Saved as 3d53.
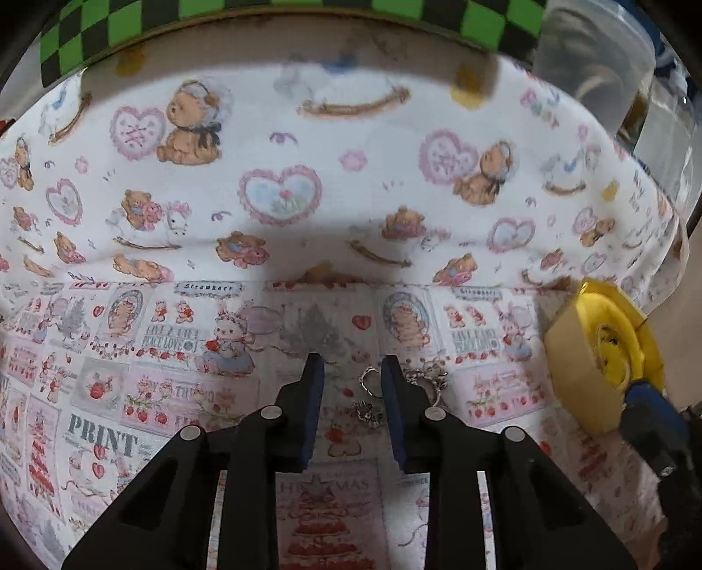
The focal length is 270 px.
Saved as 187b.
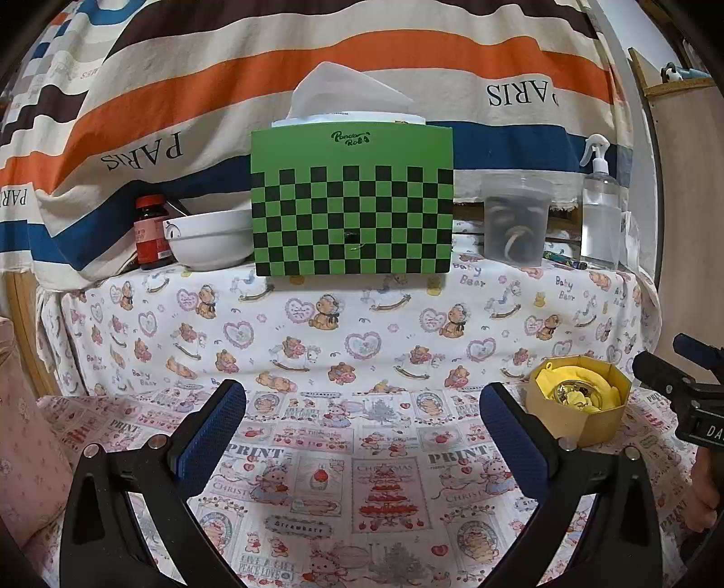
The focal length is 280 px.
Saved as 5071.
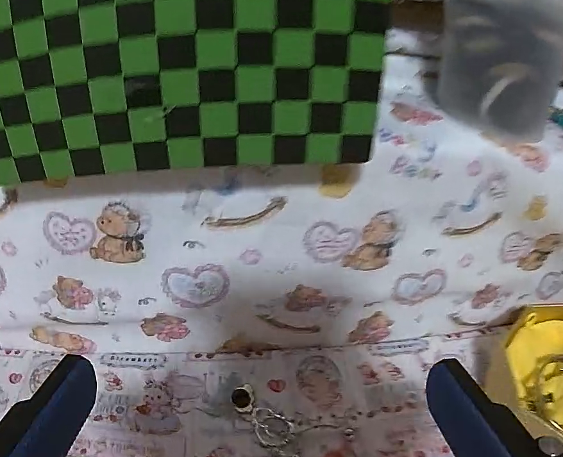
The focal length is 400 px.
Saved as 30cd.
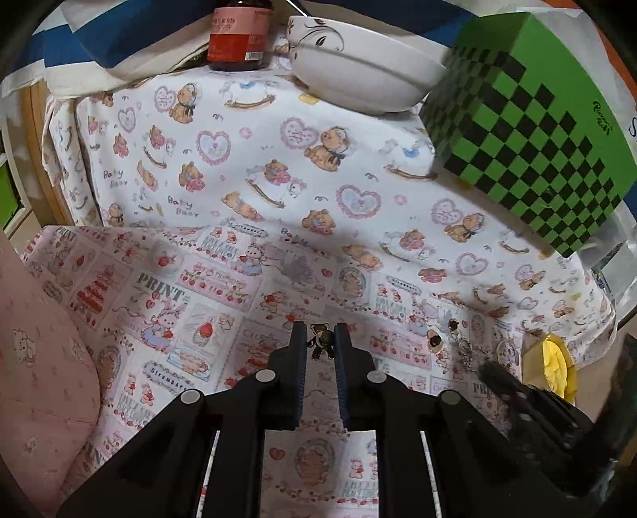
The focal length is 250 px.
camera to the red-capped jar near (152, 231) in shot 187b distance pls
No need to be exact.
28 centimetres
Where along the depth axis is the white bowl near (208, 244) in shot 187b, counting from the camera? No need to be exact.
24 centimetres
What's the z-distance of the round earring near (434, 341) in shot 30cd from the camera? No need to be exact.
22 centimetres
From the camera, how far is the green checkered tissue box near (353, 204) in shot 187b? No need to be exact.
22 centimetres
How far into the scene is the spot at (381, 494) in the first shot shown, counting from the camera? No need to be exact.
9 centimetres
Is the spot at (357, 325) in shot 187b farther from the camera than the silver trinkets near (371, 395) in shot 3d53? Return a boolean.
True
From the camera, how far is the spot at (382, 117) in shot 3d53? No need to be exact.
9 centimetres
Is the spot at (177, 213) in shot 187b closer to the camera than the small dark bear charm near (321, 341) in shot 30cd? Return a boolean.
False
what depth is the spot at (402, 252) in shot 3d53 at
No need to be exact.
15 centimetres
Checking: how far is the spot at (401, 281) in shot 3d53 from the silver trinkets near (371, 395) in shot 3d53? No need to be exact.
7 centimetres
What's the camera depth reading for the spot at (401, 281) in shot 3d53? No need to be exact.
16 centimetres
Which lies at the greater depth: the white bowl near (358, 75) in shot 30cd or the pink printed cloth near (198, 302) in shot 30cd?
The pink printed cloth
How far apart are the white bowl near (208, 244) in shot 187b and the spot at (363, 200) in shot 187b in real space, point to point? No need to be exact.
16 centimetres
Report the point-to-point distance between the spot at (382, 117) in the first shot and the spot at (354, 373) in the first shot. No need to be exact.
11 centimetres
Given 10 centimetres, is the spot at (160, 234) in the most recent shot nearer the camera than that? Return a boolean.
False
